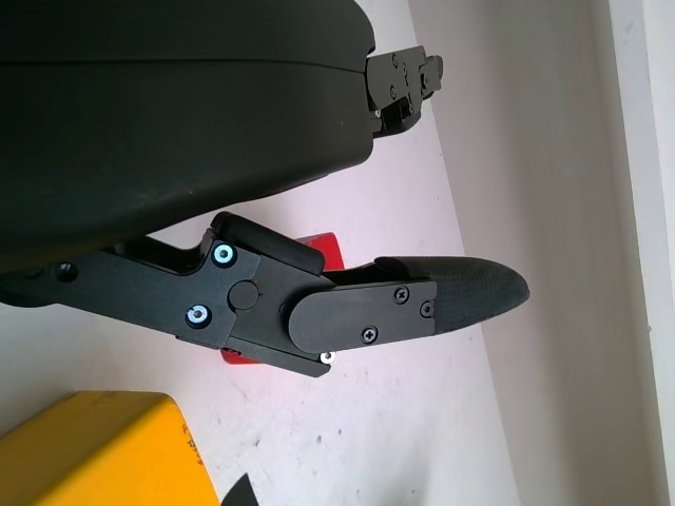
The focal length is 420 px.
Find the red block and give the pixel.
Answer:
(326, 250)

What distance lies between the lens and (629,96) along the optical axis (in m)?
0.364

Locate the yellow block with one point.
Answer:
[95,448]

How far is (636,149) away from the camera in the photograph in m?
0.371
